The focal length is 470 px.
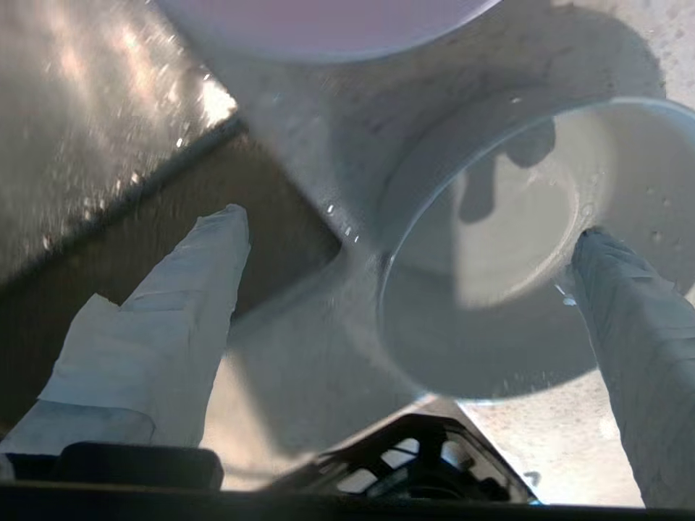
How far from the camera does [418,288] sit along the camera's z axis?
0.648 ft

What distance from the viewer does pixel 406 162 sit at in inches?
6.75

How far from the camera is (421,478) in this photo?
1.124ft

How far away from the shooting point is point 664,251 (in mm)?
174

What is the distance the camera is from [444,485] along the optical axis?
33.4 centimetres

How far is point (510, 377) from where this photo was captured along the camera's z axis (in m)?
0.185

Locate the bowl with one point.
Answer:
(516,239)

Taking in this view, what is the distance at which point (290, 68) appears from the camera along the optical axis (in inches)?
6.02

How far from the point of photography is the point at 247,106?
0.516 ft
